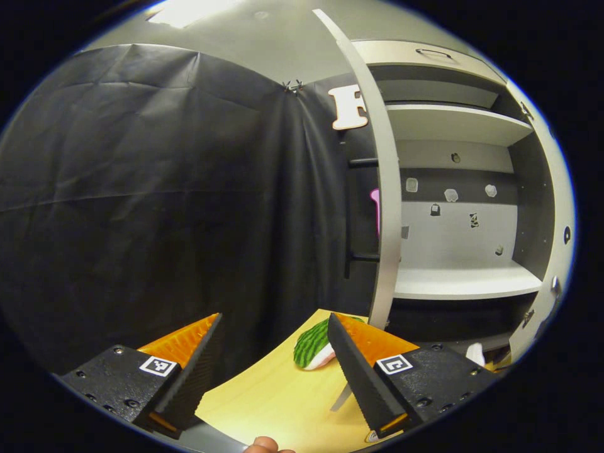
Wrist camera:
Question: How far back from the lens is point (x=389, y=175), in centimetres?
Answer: 13.5 cm

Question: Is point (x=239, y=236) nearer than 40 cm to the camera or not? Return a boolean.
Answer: false

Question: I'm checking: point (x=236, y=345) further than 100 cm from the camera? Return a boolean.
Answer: false

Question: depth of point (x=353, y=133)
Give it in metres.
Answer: 0.860 m

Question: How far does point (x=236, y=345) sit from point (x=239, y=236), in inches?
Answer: 17.3 in

